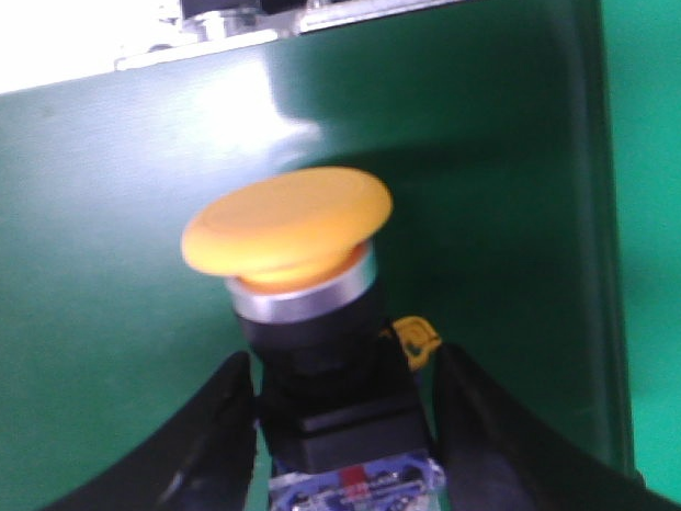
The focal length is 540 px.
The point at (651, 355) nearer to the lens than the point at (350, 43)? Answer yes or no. No
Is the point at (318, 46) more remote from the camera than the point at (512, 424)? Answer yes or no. Yes
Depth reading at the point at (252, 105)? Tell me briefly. It's about 0.145 meters away.
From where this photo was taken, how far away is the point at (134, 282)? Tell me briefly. Depth: 0.158 meters.
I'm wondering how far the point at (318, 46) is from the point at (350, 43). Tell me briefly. I'd say 0.008 meters.
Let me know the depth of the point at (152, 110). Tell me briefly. Somewhere near 0.146 meters.
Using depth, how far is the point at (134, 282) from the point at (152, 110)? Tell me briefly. They're about 0.049 meters apart.
